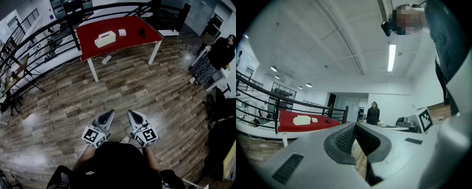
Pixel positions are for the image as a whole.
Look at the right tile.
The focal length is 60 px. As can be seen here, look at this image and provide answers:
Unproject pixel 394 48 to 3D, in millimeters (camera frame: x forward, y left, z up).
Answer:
(1166, -1175, 1376)

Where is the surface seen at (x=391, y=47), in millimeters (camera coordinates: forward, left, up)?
(1178, -1082, 1403)

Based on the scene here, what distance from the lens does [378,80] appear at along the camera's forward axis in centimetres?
309.8

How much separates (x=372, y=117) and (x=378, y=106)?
1.021m

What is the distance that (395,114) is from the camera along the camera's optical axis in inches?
87.92

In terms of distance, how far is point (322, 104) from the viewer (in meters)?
4.430

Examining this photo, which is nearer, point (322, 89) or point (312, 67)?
point (312, 67)

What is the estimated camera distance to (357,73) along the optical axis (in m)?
3.781

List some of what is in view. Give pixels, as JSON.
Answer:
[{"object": "container", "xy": [301, 120]}]

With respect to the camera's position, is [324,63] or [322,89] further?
[322,89]

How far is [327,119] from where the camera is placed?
110.3 centimetres

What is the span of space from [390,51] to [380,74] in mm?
1884

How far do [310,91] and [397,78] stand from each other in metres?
7.880

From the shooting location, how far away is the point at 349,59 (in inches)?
108.43

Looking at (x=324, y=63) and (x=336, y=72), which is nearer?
(x=324, y=63)

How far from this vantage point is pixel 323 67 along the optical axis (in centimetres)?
360.5

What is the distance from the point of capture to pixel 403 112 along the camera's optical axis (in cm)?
208.7

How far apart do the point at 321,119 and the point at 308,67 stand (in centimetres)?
484.6
